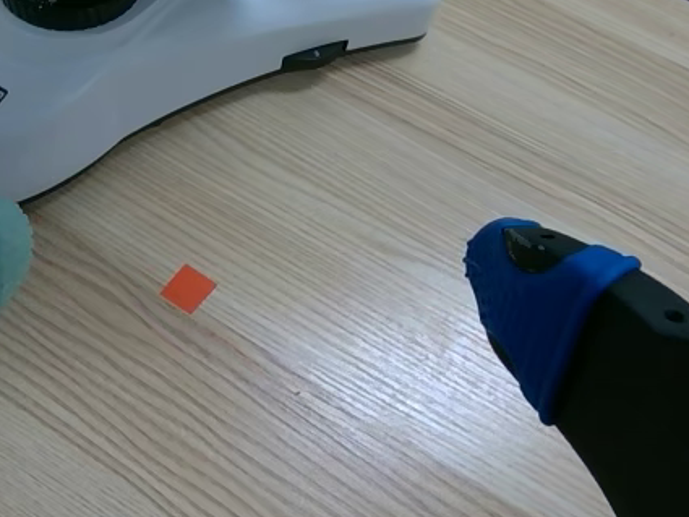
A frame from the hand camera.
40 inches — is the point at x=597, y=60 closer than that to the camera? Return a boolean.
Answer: True
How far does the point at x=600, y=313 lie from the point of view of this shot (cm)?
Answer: 9.3 centimetres
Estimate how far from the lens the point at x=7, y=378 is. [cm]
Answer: 26.3 centimetres
